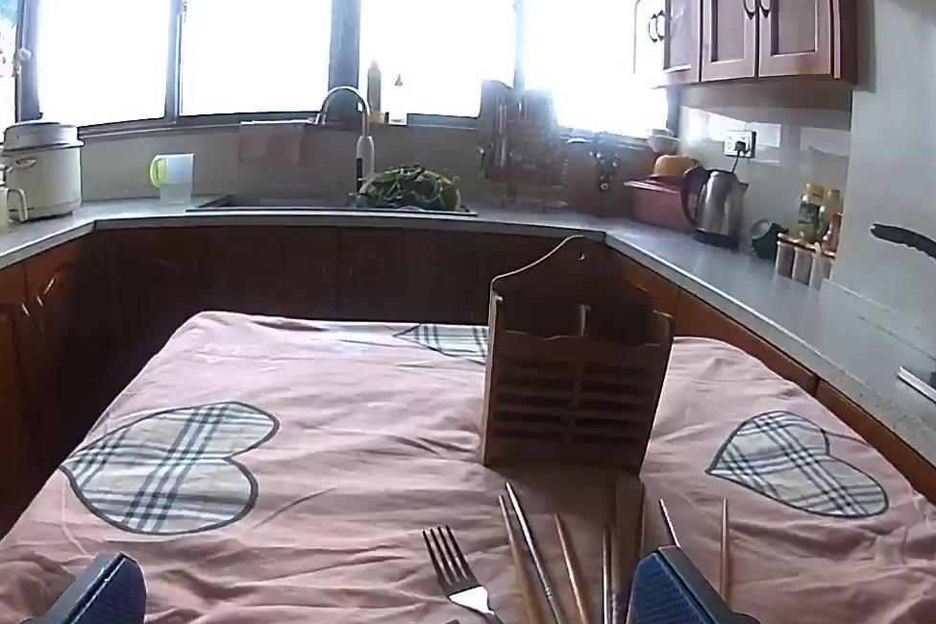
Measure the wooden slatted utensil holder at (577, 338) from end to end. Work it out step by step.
True size ≈ 18.9 cm
Edge pixels: (571, 463), (585, 238)
Size in pixels = √((585 - 571)² + (463 - 238)²) = 225 px
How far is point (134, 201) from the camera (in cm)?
181.9
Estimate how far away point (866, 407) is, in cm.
53.7
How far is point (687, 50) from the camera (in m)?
1.38
